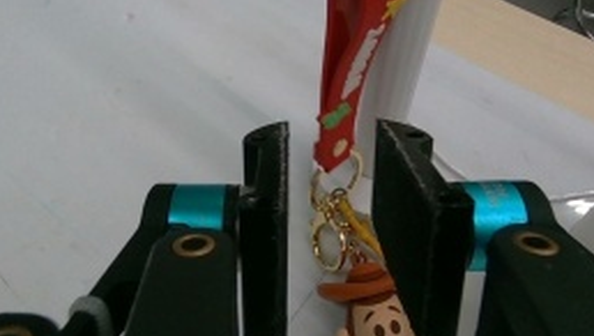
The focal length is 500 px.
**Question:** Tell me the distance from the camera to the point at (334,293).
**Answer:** 0.193 metres

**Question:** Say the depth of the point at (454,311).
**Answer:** 0.084 metres

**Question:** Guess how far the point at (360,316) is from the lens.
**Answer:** 0.191 metres

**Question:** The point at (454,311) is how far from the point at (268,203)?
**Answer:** 0.036 metres

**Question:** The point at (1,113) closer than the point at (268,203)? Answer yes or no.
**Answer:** no

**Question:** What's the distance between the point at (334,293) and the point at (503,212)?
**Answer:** 0.120 metres

